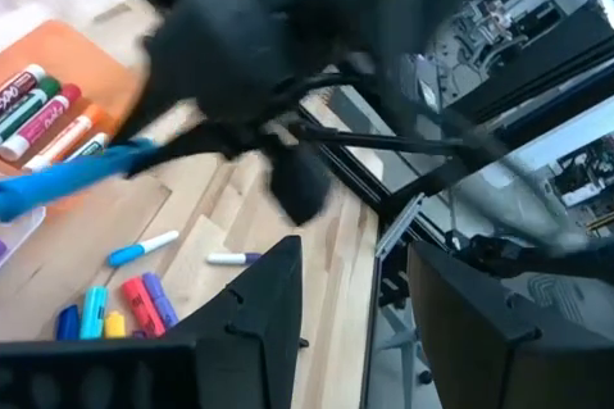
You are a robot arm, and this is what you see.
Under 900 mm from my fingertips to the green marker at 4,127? yep
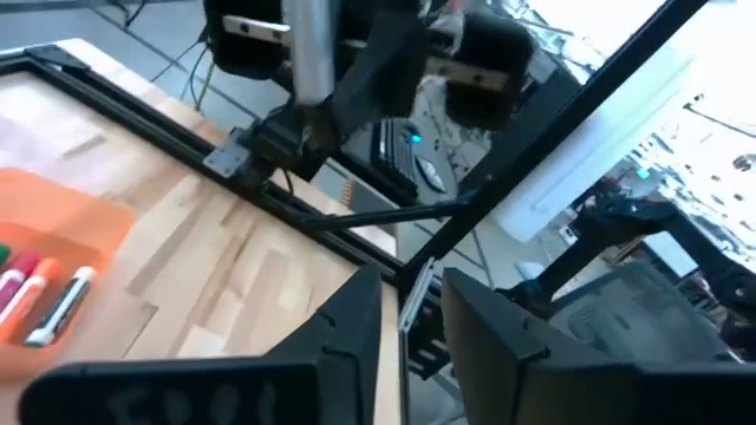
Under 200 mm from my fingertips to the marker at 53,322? nope
